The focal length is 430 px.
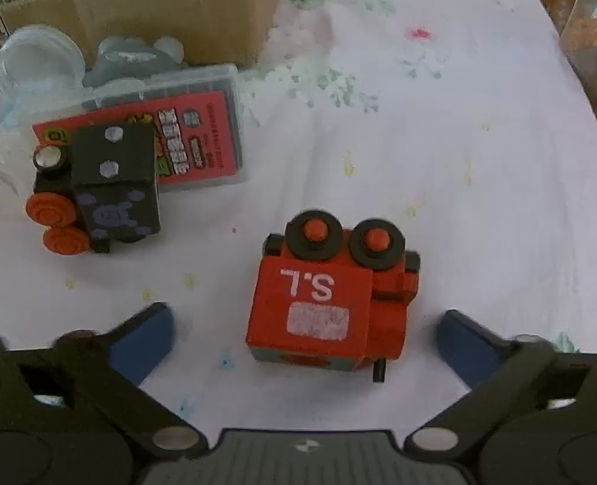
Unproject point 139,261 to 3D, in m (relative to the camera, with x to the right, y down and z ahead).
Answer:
(-0.063, 0.008, 0.166)

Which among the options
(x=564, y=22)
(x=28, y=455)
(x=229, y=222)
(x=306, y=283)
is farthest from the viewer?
(x=564, y=22)

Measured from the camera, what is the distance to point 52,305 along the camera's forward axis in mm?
155

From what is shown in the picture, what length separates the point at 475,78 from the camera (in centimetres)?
22.5

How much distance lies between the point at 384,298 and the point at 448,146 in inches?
3.90

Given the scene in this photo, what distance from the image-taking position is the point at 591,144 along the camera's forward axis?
202 mm

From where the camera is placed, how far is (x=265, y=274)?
134mm

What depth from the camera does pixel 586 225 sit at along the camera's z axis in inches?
6.92

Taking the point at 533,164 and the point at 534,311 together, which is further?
the point at 533,164

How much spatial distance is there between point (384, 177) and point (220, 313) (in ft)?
0.296

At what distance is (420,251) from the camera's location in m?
0.170

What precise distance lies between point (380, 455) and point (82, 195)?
0.120 meters

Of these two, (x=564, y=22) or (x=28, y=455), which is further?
(x=564, y=22)

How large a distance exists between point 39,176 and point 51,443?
0.350ft

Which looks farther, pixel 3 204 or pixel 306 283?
pixel 3 204

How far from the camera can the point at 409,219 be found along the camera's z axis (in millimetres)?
177

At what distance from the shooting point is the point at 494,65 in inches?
9.19

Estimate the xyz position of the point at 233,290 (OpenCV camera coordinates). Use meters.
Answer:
(-0.024, 0.018, 0.161)

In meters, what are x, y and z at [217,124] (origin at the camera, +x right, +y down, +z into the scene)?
(-0.030, -0.044, 0.157)

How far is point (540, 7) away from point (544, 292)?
0.260 m

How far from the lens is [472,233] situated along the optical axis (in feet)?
0.570

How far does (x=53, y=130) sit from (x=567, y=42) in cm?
31.4

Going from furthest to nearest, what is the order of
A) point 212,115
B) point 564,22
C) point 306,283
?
1. point 564,22
2. point 212,115
3. point 306,283
